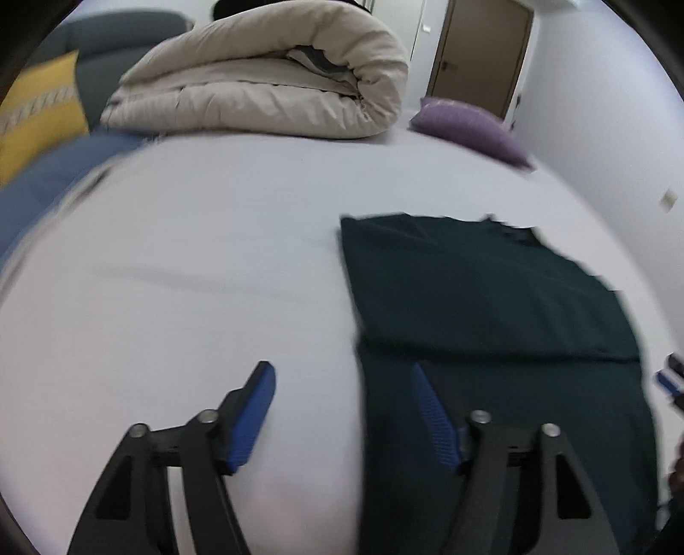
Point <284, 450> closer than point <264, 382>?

No.

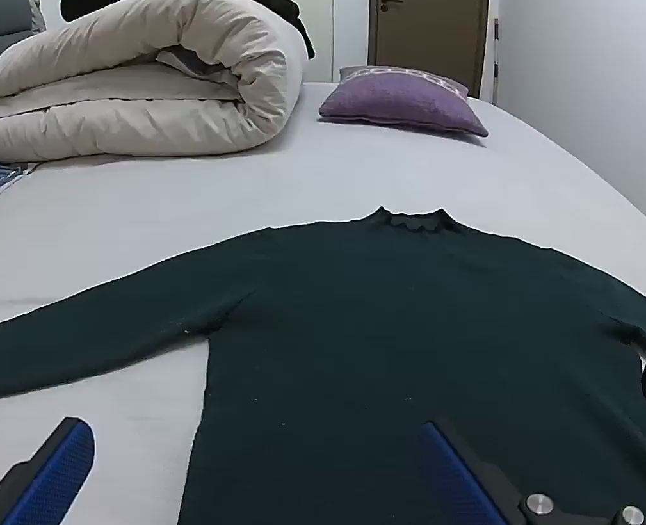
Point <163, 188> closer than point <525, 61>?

Yes.

